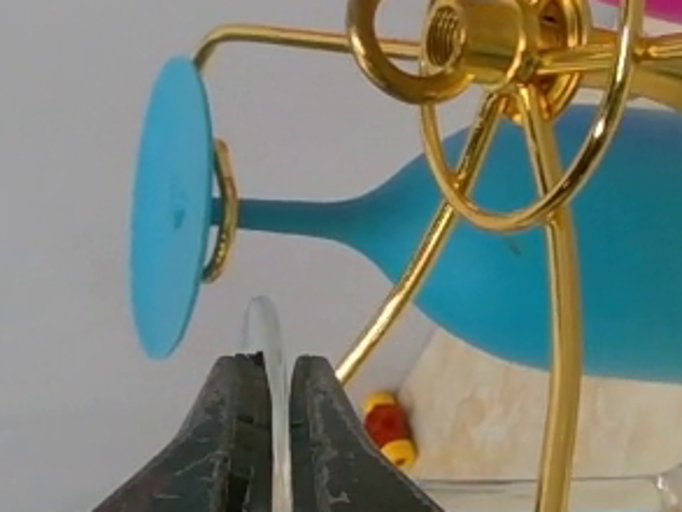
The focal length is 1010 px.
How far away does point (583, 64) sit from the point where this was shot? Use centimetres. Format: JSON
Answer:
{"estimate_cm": 16.6}
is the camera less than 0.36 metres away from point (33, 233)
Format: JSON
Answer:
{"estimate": false}
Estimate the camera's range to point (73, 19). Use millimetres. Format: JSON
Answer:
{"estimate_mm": 534}
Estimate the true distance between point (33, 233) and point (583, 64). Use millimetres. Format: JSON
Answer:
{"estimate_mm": 520}
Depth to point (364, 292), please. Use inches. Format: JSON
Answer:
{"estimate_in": 29.4}
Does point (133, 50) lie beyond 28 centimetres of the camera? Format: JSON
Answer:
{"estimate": true}
